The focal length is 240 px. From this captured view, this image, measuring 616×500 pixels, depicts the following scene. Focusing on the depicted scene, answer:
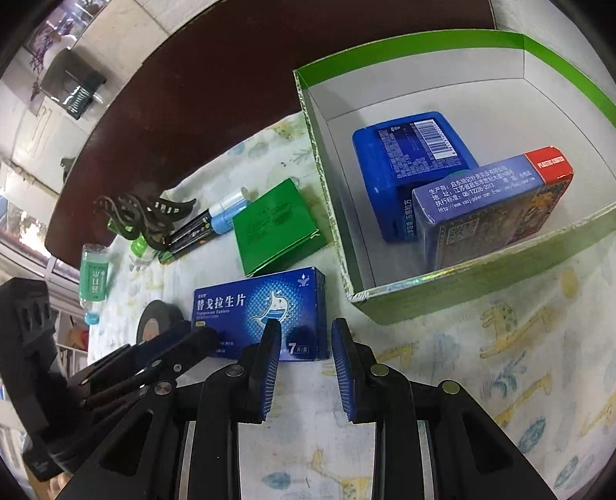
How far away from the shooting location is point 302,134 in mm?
226

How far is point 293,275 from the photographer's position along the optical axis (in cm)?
13.8

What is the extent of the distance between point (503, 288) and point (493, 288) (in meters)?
0.016

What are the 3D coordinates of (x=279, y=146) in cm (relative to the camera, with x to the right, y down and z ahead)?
(-3.0, -10.9, 23.3)

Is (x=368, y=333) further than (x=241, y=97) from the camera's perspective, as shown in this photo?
No

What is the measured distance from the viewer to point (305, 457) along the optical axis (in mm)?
104

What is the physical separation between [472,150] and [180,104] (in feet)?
0.874

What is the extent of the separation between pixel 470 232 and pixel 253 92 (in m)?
0.219

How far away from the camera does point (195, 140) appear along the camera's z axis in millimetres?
224

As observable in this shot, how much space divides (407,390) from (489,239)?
0.085m

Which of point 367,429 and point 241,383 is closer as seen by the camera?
point 241,383

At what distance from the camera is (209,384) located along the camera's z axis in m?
0.065

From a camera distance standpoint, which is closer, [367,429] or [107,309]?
[367,429]

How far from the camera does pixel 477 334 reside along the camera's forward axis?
0.321 ft

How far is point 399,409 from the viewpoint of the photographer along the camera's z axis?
2.17 inches

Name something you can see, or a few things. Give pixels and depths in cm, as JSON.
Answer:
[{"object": "card box", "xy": [491, 208], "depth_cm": 7.1}, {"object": "blue case", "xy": [409, 161], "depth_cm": 9.6}]

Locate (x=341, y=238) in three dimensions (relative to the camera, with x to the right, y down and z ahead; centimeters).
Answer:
(1.1, -0.4, 8.0)

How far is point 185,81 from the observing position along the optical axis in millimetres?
165
